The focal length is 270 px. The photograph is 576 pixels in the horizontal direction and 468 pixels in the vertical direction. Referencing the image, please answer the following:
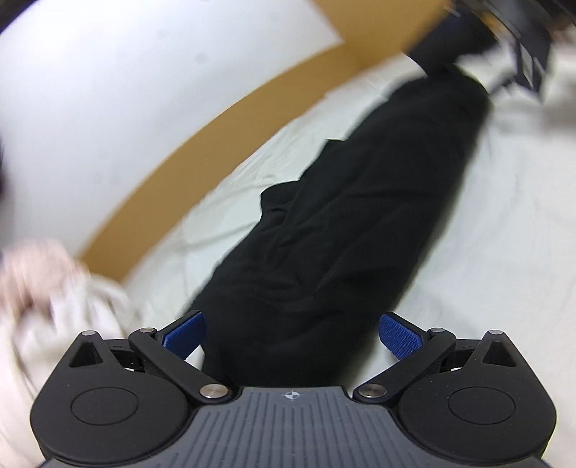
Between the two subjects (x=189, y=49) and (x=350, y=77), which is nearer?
(x=189, y=49)

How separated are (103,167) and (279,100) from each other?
74.6cm

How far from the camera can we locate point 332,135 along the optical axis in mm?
599

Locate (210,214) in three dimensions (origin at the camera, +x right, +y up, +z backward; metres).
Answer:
(-0.227, 0.079, -0.733)

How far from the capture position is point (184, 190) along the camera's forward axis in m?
0.934

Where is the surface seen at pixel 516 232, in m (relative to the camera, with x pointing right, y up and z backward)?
(0.150, 0.007, -0.134)

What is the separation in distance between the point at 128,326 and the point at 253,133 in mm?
839

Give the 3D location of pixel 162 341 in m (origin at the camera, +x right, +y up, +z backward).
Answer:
(-0.051, -0.039, -0.093)

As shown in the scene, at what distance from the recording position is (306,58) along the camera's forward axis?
1.020 meters

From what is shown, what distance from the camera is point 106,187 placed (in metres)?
0.807

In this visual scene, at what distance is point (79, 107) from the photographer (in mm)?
674

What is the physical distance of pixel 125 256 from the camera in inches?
34.39

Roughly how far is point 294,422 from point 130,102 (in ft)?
3.573

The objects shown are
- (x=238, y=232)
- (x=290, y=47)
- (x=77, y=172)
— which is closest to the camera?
(x=238, y=232)

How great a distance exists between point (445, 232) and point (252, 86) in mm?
1039

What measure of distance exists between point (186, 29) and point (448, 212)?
3.787 ft

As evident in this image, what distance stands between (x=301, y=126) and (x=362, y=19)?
2.090 ft

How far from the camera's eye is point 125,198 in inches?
33.29

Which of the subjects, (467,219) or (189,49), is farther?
(189,49)

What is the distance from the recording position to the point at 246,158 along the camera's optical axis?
1.010m

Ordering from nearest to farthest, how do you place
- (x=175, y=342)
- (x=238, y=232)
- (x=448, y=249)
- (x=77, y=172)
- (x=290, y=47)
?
(x=175, y=342) < (x=448, y=249) < (x=238, y=232) < (x=77, y=172) < (x=290, y=47)

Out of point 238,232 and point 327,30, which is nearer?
point 238,232

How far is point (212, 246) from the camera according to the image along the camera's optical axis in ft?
1.689
